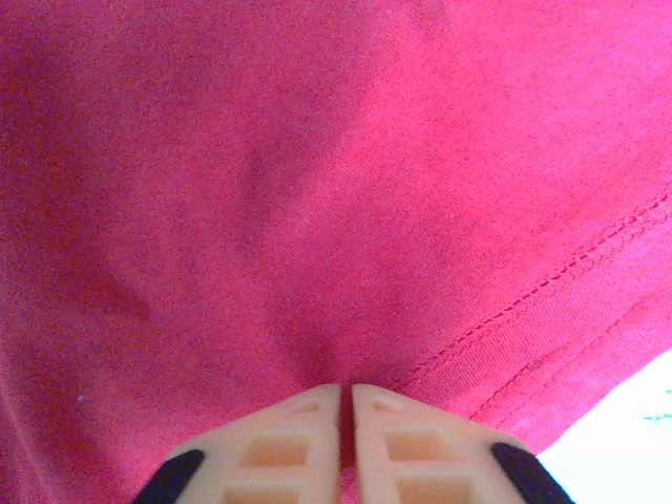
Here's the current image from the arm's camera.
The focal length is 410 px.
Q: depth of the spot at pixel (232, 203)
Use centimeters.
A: 10.1
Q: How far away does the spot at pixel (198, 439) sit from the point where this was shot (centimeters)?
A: 6.8
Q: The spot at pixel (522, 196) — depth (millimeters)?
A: 92
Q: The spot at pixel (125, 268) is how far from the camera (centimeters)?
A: 10.7
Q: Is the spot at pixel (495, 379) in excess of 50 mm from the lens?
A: yes
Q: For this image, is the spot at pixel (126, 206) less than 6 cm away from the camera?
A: no
